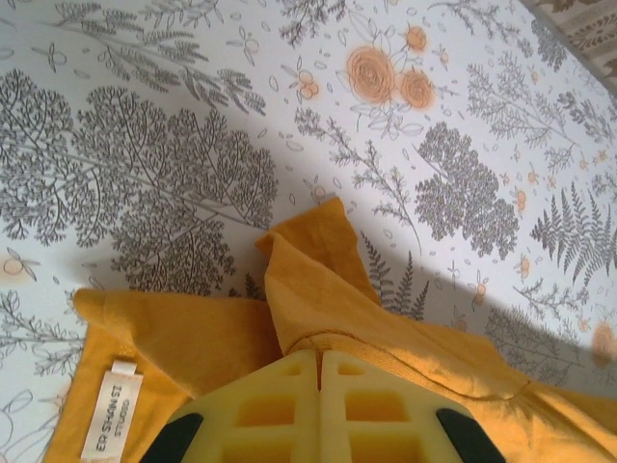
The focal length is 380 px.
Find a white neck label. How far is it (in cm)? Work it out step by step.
Position in the image: (112, 409)
Edge pixels: (95, 408), (131, 418)
Apparent size = √((131 - 95)² + (418 - 408)²) = 37 px
Physical size ≈ 1.7 cm
Depth = focal length × physical size / apparent size = 380 × 1.7 / 37 = 17.5 cm
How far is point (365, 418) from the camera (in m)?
0.07
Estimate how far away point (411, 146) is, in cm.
27.2
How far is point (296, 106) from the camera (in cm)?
23.0
